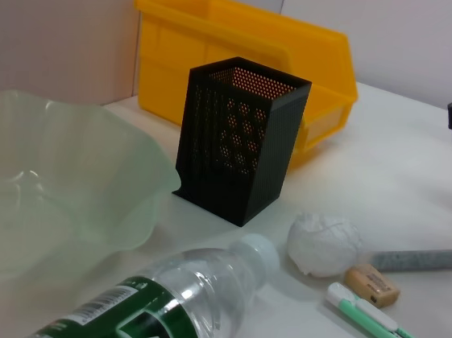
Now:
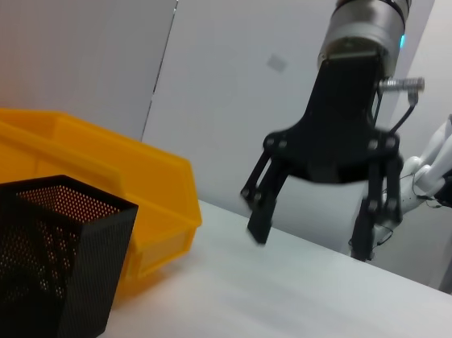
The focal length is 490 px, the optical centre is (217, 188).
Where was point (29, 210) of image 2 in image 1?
[222, 90]
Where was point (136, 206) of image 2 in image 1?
[310, 83]
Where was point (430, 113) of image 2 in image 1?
out of view
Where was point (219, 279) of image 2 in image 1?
[374, 153]
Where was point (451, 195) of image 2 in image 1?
out of view
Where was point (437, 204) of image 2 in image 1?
out of view
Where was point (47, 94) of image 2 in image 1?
out of view
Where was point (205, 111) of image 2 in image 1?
out of view
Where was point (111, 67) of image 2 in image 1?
out of view
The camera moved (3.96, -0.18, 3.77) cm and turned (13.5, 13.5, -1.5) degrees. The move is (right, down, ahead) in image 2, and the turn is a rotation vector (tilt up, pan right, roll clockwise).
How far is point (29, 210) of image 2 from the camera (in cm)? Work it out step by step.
Match in image 1: (222, 90)
Lens distortion: small
Corrected for the turn = (222, 90) rotated by (-13.5, -13.5, 1.5) degrees = (106, 205)
Disparity in x = 106 - 29 = 77 px
Pixels from centre = 106 - 217 = -111 px
Depth = (focal length * move right - pixels from centre * move ahead) / disparity = (490 * 3.96 - (-111) * 3.77) / 77 = (1940.4 - (-418.47)) / 77 = 2358.87 / 77 = 30.6 cm
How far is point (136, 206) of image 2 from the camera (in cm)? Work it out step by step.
Match in image 1: (310, 83)
Lens distortion: small
Corrected for the turn = (310, 83) rotated by (-13.5, -13.5, 1.5) degrees = (193, 202)
Disparity in x = 193 - 136 = 57 px
Pixels from centre = 193 - 217 = -24 px
Depth = (focal length * move right - pixels from centre * move ahead) / disparity = (490 * 3.96 - (-24) * 3.77) / 57 = (1940.4 - (-90.48)) / 57 = 2030.88 / 57 = 35.6 cm
